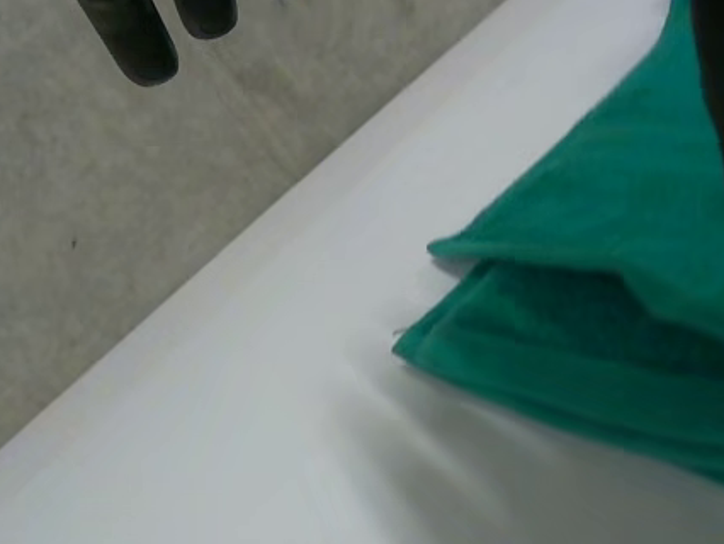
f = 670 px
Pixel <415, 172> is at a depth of 20.1 in.
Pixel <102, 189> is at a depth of 25.6 in.
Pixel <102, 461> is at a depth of 18.6 in.
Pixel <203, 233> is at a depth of 27.2 in.
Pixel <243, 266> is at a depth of 23.9 in.
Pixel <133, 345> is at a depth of 25.1 in.
